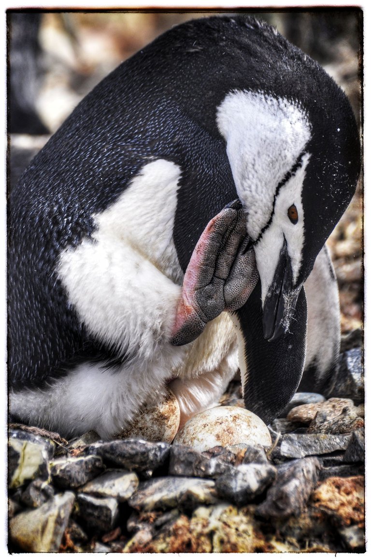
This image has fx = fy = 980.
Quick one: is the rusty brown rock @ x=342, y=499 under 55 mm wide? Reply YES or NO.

YES

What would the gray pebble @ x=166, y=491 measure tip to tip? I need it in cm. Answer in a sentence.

Measured along its longest side, the gray pebble @ x=166, y=491 is about 5.7 cm.

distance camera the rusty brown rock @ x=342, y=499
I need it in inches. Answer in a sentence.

The rusty brown rock @ x=342, y=499 is at a depth of 25.8 in.

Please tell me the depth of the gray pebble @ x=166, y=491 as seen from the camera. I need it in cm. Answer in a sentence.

In camera coordinates, the gray pebble @ x=166, y=491 has a depth of 64.8 cm.

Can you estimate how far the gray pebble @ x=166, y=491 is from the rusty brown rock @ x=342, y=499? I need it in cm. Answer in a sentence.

In the real scene, the rusty brown rock @ x=342, y=499 and the gray pebble @ x=166, y=491 are separated by 11.8 cm, point to point.

